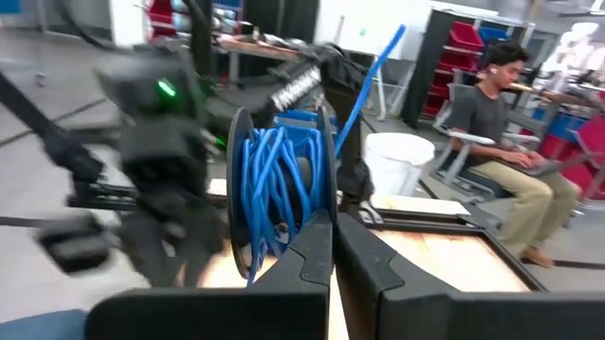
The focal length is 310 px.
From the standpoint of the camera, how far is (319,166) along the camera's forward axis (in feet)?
0.37

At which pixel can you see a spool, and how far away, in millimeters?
[279, 179], 114 millimeters

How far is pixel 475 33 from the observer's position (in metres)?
3.98

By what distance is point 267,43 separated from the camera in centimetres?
231.7

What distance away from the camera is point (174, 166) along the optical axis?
23.3 centimetres

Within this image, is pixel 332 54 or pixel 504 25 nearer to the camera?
pixel 332 54

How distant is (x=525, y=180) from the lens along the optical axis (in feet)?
5.66

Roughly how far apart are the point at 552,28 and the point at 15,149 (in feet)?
22.14

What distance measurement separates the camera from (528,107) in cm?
304.8

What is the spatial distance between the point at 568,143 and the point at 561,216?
127.7 centimetres

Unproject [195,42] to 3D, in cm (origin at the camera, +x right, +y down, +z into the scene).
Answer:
(-19.3, -22.8, 54.0)

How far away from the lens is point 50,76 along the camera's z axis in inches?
152.85

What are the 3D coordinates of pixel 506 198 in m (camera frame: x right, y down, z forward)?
(1.224, 0.165, 1.837)

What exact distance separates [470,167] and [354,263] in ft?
7.17

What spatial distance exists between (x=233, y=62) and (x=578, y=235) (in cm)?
311.6

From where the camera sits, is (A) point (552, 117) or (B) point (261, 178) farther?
(A) point (552, 117)

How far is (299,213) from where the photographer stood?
116 mm

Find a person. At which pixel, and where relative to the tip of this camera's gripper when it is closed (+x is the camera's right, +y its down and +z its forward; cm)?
[492, 123], offset (125.2, -34.4, 193.0)

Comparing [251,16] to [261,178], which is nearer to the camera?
[261,178]
